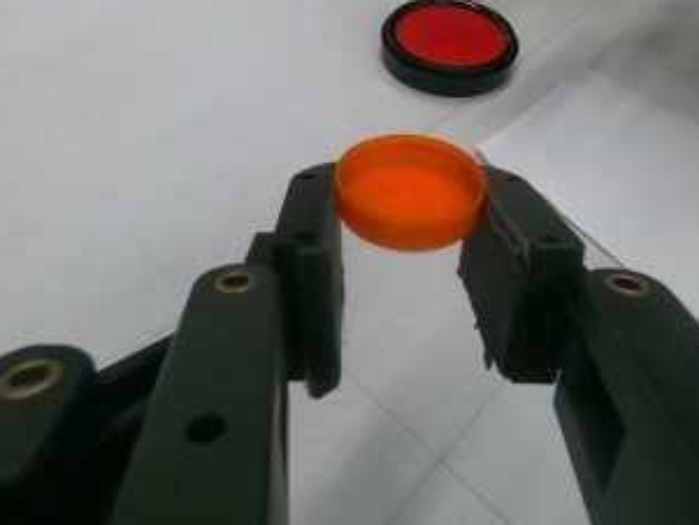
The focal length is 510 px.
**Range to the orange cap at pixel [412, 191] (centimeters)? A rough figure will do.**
11 centimeters.

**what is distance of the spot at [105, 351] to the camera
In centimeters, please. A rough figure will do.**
16 centimeters.

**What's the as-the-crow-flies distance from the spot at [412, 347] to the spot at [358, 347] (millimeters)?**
18 millimeters.

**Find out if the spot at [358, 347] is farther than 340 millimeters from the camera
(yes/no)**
No.

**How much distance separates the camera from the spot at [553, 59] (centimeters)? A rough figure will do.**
26 centimeters.

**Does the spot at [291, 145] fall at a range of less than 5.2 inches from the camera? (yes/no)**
No.

